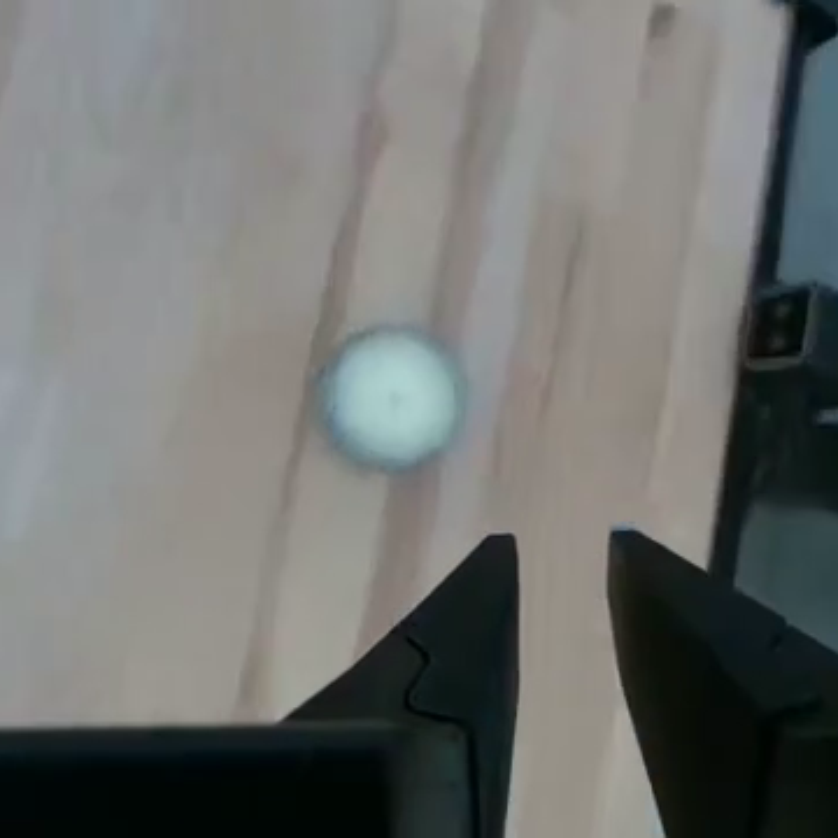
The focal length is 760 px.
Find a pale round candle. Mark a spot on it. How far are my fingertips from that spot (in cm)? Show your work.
Where the fingertips would meet: at (558, 558), depth ~ 11.0 cm
Pale round candle: at (392, 380), depth ~ 33.4 cm
Ahead = object depth - fingertip depth = 33.4 - 11.0 = 22.4 cm
Right of the fingertips ~ -5.3 cm
Down from the fingertips ~ -3.9 cm
Distance = sqrt(ahead**2 + right**2 + down**2) = sqrt(22.4**2 + (-5.3)**2 + (-3.9)**2) = 23.3 cm
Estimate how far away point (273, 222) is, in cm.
33.7
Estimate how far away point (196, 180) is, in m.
0.326
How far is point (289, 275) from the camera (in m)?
0.339
